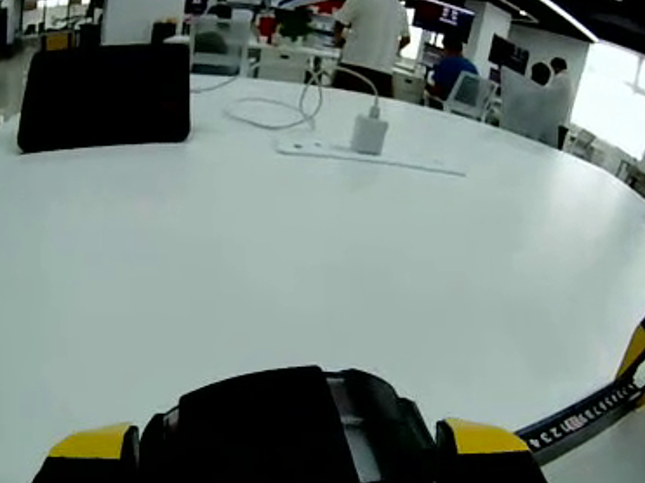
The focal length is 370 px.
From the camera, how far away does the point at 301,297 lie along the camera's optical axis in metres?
0.231

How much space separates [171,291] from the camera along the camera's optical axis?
8.26 inches

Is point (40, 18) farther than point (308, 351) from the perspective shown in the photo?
Yes

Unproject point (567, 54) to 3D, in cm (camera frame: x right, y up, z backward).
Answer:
(415.7, 313.7, -461.4)

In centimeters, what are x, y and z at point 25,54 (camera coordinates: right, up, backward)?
(-437.1, 283.5, -362.8)

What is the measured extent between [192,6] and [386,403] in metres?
6.399

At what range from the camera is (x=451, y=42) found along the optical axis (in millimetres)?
2962

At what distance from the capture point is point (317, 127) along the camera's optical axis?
0.586 meters

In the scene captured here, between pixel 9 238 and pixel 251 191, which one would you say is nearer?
pixel 9 238

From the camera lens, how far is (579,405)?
0.175 m

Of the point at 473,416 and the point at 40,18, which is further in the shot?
the point at 40,18

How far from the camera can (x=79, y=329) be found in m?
0.166

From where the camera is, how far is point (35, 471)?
96 mm

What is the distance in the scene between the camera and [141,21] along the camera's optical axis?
14.057 feet

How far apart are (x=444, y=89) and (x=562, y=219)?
9.436ft

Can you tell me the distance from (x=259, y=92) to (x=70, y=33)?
5670 millimetres

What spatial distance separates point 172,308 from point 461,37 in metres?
3.957

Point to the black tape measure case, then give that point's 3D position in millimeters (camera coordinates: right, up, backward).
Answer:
[282, 478], at (-7, -43, -58)
